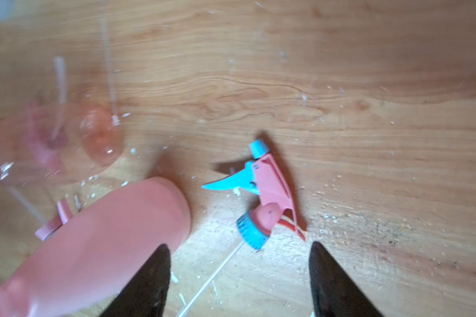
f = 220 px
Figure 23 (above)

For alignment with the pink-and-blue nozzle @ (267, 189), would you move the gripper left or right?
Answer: right
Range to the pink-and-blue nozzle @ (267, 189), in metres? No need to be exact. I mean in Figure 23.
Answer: 0.20
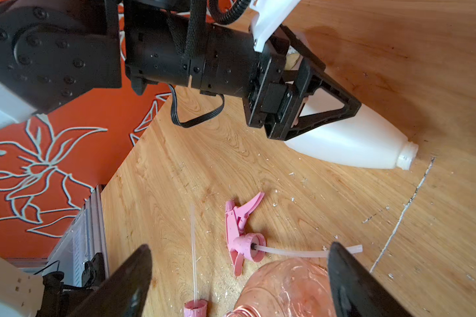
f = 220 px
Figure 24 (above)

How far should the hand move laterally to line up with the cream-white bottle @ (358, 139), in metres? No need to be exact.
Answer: right 0.11
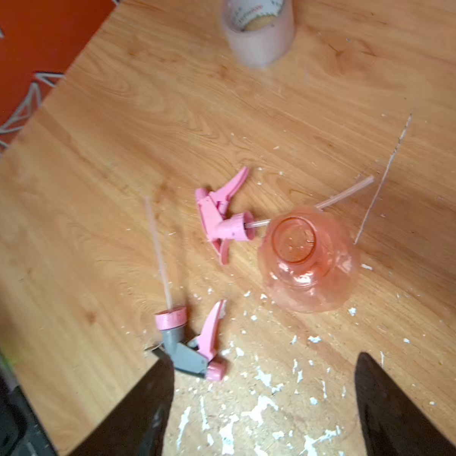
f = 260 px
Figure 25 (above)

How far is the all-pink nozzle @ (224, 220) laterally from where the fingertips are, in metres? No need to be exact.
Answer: left 0.05
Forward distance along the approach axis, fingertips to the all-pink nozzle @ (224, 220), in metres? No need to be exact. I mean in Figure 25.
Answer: 0.19
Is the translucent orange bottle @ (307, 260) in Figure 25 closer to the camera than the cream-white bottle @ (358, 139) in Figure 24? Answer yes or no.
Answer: yes
